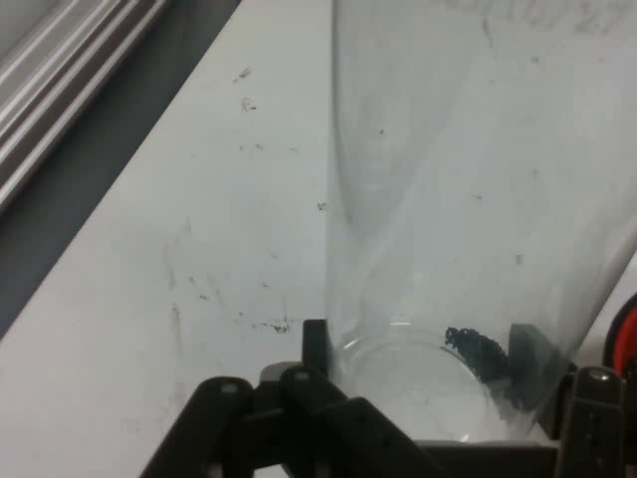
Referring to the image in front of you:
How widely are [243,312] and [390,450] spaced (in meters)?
0.281

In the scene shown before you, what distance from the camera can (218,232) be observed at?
1.344 feet

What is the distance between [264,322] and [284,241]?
0.062 meters

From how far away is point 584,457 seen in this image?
9.9 cm

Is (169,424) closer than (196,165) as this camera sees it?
Yes

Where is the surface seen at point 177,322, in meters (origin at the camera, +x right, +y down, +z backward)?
(-0.087, 0.051, -0.370)

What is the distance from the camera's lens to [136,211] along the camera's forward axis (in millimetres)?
418

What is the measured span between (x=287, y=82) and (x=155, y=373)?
0.263 metres

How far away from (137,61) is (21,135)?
8.08 inches

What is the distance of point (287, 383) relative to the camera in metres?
0.130

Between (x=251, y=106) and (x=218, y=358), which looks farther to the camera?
(x=251, y=106)

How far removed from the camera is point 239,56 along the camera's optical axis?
0.515 metres

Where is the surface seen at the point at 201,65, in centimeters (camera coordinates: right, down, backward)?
(-9.8, -14.6, -50.8)

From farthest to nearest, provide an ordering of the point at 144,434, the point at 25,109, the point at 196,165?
the point at 25,109, the point at 196,165, the point at 144,434

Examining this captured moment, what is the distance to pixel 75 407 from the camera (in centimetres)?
33.9

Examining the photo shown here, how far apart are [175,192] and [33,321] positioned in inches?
4.91

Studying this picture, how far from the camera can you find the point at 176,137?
1.508 ft

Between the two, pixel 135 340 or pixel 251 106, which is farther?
pixel 251 106

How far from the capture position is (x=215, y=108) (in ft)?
1.570

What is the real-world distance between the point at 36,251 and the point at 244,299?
328mm

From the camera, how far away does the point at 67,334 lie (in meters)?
0.365

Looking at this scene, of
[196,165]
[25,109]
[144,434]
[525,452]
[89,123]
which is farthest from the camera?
[89,123]

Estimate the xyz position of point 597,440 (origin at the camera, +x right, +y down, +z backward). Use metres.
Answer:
(0.048, 0.035, -0.104)
